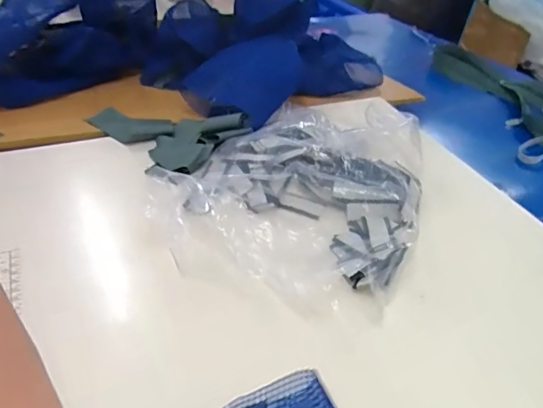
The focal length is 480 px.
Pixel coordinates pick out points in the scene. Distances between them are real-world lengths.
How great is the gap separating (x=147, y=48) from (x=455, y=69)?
2.005 ft

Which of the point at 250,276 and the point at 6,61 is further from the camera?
the point at 6,61

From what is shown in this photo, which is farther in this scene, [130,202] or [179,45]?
[179,45]

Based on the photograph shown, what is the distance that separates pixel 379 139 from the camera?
53.7 cm

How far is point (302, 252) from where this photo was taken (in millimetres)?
418

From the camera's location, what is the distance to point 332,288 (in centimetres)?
40.1

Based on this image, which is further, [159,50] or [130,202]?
[159,50]

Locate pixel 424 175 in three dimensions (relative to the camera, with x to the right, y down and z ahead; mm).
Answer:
(175, -32, 535)

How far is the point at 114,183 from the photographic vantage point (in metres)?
0.510

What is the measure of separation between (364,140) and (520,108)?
48.5cm

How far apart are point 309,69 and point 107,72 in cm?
30.3

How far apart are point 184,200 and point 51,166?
0.173 metres

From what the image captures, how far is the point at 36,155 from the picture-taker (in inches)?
21.51

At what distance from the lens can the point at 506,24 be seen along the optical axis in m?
1.829

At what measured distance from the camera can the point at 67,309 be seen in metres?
0.400

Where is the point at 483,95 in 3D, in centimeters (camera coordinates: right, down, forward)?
(41.6, -21.3, 91.7)

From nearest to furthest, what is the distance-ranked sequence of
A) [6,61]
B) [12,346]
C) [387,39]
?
[12,346] < [6,61] < [387,39]

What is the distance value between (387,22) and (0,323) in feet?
4.159

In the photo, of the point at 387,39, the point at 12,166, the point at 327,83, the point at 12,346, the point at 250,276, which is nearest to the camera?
the point at 12,346

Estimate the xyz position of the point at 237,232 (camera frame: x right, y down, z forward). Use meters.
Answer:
(-0.030, 0.026, 0.429)

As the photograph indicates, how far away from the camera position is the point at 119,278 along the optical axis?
16.26 inches

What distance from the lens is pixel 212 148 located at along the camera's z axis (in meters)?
0.534

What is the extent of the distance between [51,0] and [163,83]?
245 mm
